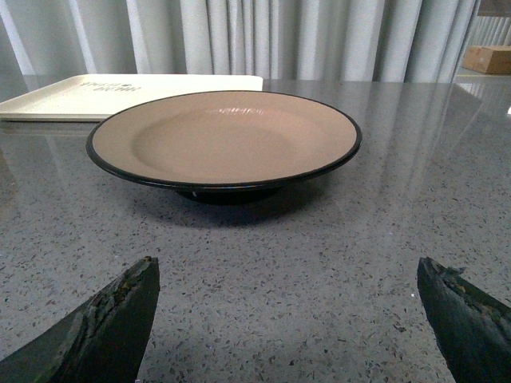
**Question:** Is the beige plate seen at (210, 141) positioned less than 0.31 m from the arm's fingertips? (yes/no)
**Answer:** yes

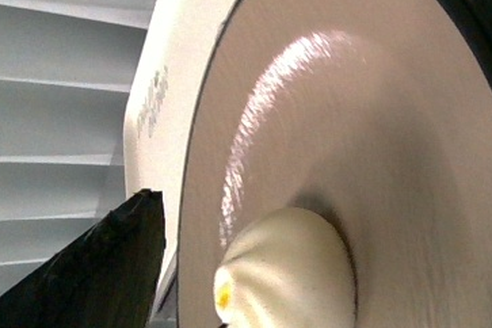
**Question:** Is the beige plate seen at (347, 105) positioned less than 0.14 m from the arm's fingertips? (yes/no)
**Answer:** yes

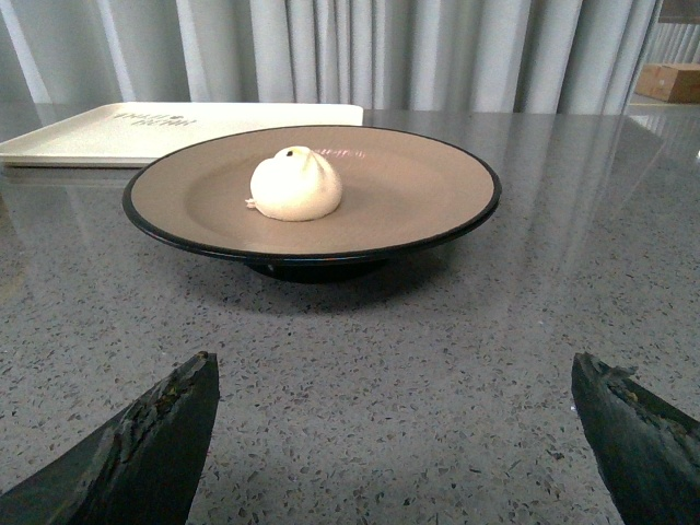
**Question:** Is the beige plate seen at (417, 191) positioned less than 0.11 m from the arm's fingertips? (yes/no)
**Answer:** no

